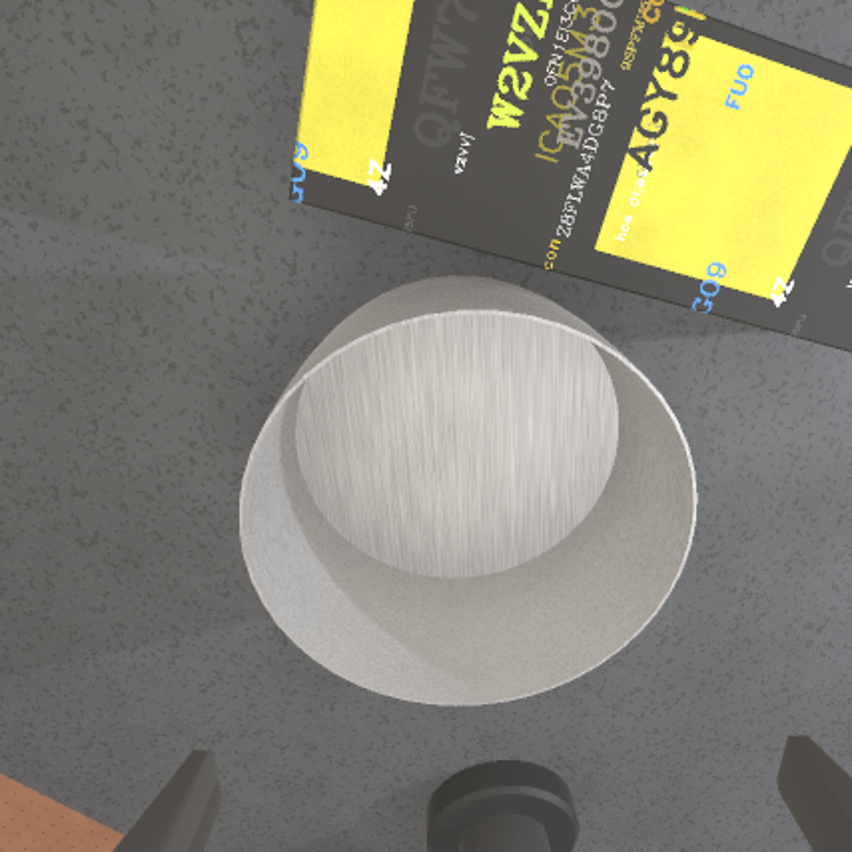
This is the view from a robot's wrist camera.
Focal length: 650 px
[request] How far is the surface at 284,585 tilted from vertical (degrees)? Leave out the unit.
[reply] 1
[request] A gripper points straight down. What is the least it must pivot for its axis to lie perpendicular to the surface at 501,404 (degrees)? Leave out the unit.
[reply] 0
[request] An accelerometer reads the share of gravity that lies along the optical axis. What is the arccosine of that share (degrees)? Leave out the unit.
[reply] 22
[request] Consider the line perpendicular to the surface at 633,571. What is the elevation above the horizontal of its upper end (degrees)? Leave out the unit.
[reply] 1
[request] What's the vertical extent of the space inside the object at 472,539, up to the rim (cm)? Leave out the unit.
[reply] 7
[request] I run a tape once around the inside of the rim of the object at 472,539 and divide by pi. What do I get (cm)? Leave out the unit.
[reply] 14
